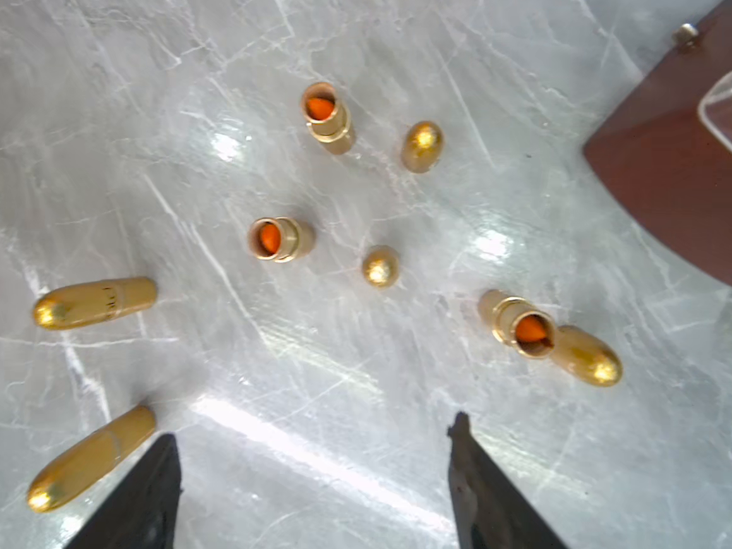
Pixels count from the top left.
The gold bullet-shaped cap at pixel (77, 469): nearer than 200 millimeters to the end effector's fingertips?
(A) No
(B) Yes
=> (B)
